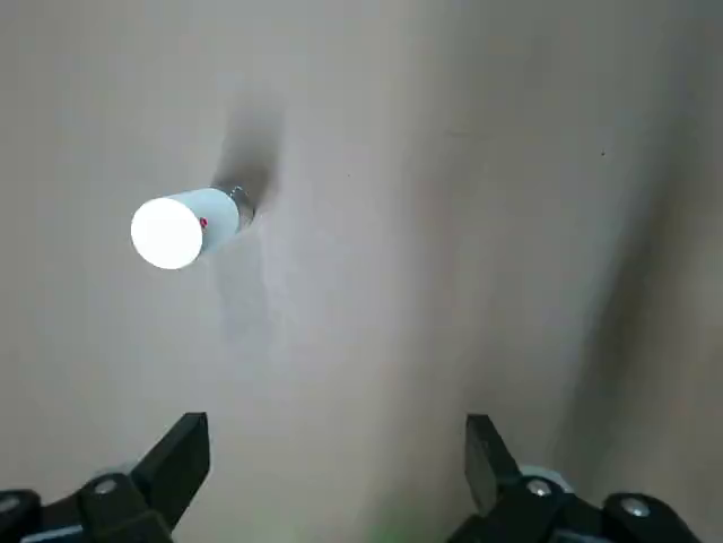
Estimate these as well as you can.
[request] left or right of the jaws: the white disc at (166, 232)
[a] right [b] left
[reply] b
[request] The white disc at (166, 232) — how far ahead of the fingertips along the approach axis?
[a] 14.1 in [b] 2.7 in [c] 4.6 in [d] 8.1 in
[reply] d
